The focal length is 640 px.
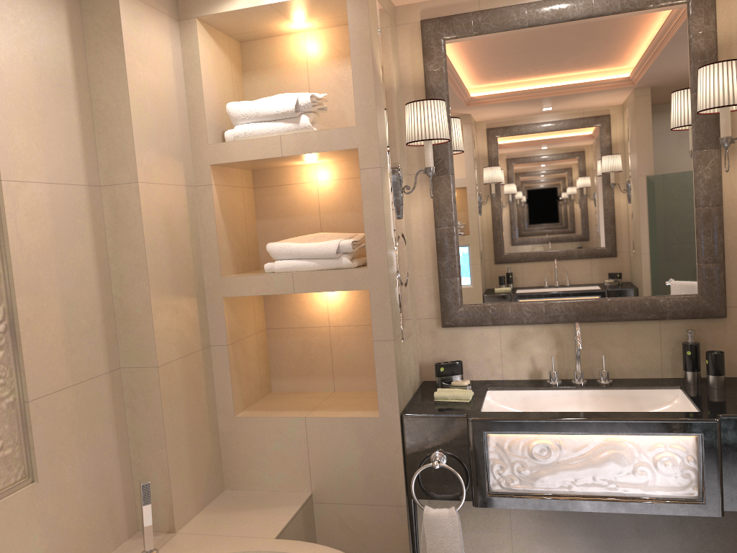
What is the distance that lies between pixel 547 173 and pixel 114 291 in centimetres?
174

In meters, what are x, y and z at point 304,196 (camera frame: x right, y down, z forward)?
(-0.28, -0.35, 2.81)

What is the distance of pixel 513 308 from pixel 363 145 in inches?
37.7

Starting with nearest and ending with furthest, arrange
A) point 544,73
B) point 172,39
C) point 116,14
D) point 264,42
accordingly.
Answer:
point 116,14 < point 172,39 < point 544,73 < point 264,42

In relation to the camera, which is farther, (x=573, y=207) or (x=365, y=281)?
(x=573, y=207)

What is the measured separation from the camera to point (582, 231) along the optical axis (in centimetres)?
262

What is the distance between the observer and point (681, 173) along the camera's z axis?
2.50 meters

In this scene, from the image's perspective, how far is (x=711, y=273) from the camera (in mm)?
2493

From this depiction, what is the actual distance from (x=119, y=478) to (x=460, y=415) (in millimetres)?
1227

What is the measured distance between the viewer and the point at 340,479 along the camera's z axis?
2.48 metres

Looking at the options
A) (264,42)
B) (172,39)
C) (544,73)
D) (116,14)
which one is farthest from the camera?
(264,42)

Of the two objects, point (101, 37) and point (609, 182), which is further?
point (609, 182)

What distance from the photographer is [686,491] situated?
7.02 ft

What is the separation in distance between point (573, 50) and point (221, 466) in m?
2.20

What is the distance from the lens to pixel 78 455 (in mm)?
2037

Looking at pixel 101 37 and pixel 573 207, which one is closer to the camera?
pixel 101 37

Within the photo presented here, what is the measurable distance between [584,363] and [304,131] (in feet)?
4.91

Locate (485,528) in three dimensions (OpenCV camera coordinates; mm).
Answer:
(510, 1097, 2783)

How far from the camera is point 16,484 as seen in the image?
1813mm

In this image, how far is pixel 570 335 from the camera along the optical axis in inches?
106

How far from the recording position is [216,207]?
8.31ft

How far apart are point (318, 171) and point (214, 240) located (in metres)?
0.56

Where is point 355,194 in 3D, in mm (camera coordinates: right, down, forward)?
(-54, -355, 2747)
